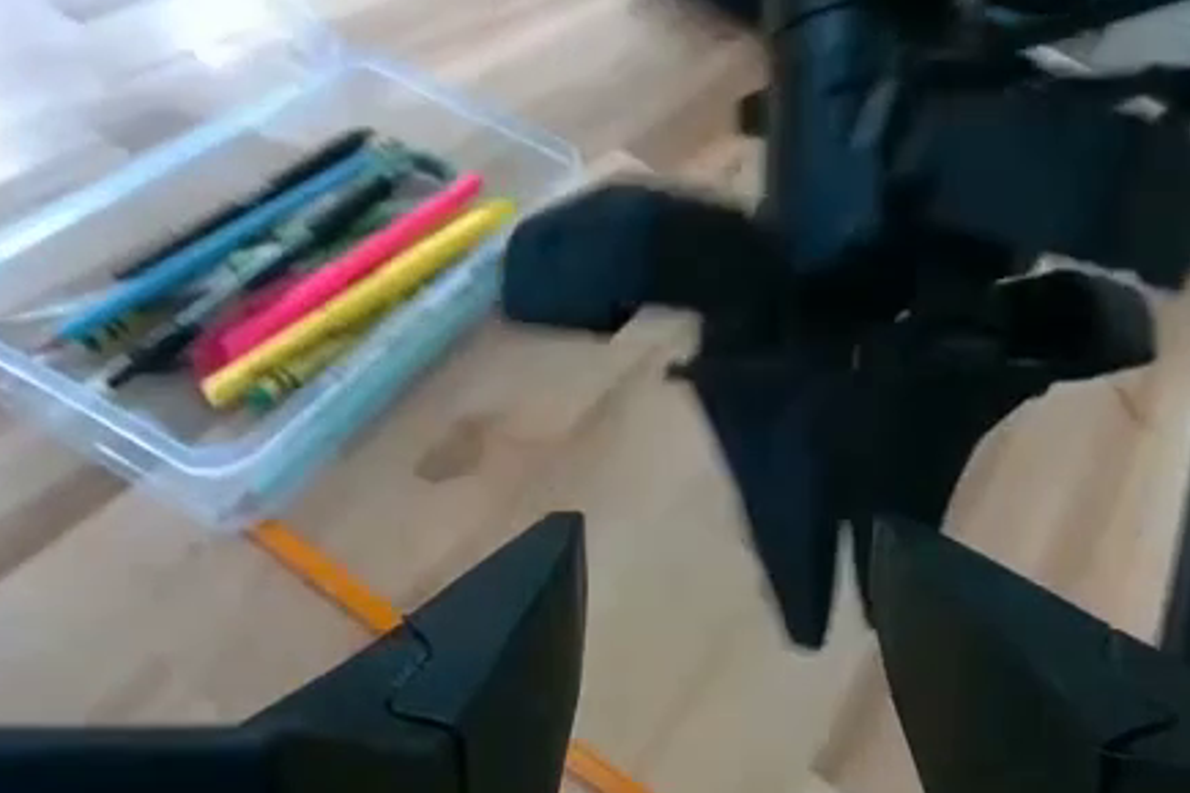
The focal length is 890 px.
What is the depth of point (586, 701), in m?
0.265
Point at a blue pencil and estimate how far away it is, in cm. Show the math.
Location: (201, 258)
Edges: (59, 337), (369, 159)
Apparent span = sqrt((369 - 59)**2 + (337 - 159)**2) = 357 px
Real span ~ 13.9 cm
Distance = focal length * real span / apparent span = 890 * 13.9 / 357 = 34.7 cm
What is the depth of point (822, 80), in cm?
21.2
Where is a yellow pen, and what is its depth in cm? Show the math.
Location: (389, 285)
Edges: (208, 400), (512, 205)
Apparent span = sqrt((512 - 208)**2 + (400 - 205)**2) = 361 px
Real span ~ 14.0 cm
Distance = focal length * real span / apparent span = 890 * 14.0 / 361 = 34.5 cm
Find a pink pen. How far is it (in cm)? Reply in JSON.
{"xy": [321, 285], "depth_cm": 32.1}
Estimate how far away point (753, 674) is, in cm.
28.3
